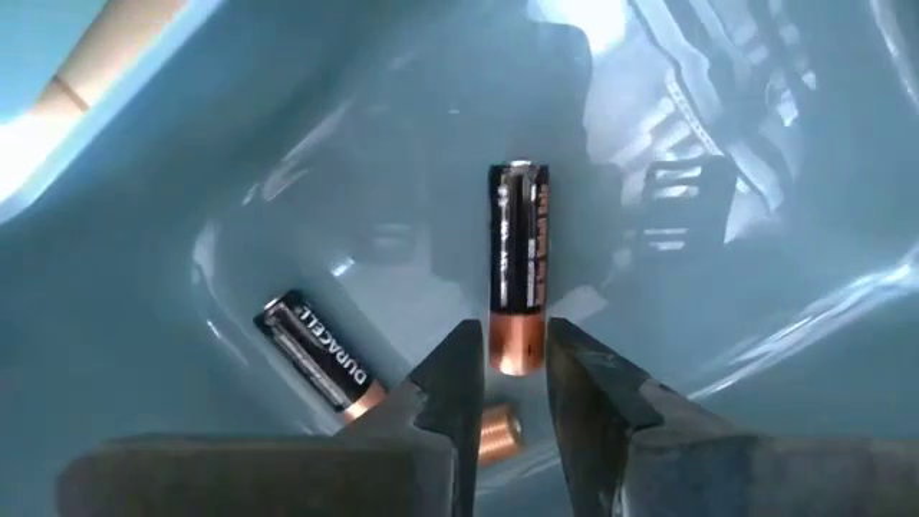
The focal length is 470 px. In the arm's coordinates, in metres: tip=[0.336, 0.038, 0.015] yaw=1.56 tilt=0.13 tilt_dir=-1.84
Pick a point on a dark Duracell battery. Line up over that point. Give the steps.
Dark Duracell battery: at (519, 259)
Where the gripper would land: (508, 338)
Offset right in the picture ≈ 0.002 m
Offset up in the picture ≈ 0.019 m
Picture right, in the arm's axes = (cos(yaw), sin(yaw)) = (cos(1.56), sin(1.56)) = (0.011, 1.000)
Picture up, in the arm's axes = (-sin(yaw), cos(yaw)) = (-1.000, 0.011)
Move = offset right · picture right + offset up · picture up = 0.002 · (0.011, 1.000) + 0.019 · (-1.000, 0.011) = (-0.019, 0.002) m
Target = tip + move = (0.336, 0.038) + (-0.019, 0.002) = (0.317, 0.040) m
Distance to move = √((-0.019)² + 0.002²) = 0.019 m
Already lined up (within 0.02 m)? 0.019 < 0.02, so yes
